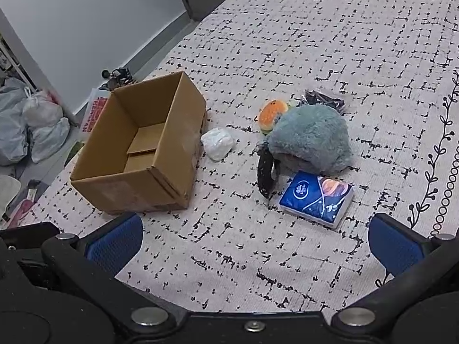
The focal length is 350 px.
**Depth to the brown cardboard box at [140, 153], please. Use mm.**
596

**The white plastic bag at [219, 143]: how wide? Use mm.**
47

